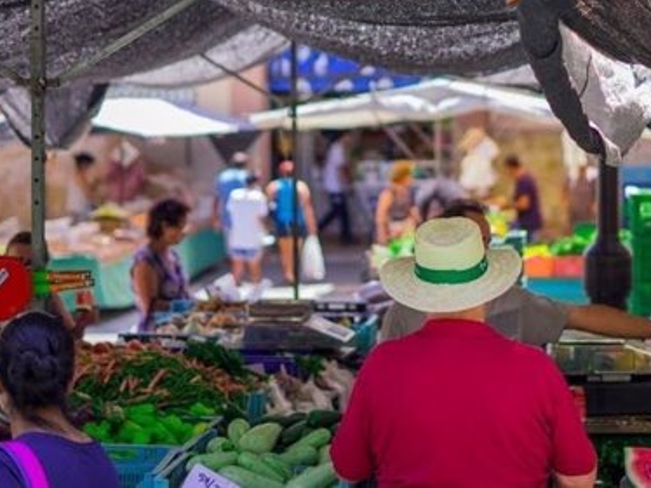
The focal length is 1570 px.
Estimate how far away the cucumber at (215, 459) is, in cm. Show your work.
Edges: (193, 461), (236, 461)
Actual size ~ 15.6 cm
Size in the image = 236 - 193 = 43 px
Distance = focal length * actual size / size in the image = 1570 * 15.6 / 43 = 569.6 cm
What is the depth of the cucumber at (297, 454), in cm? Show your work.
Edges: (279, 455), (320, 451)
Actual size ~ 15.8 cm
Size in the image = sqrt((320 - 279)**2 + (455 - 451)**2) = 41 px
Distance = focal length * actual size / size in the image = 1570 * 15.8 / 41 = 605.0 cm
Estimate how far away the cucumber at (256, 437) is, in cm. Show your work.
Edges: (236, 442), (280, 435)
Actual size ~ 17.1 cm
Size in the image = sqrt((280 - 236)**2 + (442 - 435)**2) = 45 px
Distance = focal length * actual size / size in the image = 1570 * 17.1 / 45 = 596.6 cm
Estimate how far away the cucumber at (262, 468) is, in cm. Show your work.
Edges: (236, 458), (288, 477)
Actual size ~ 20.1 cm
Size in the image = sqrt((288 - 236)**2 + (477 - 458)**2) = 55 px
Distance = focal length * actual size / size in the image = 1570 * 20.1 / 55 = 573.8 cm
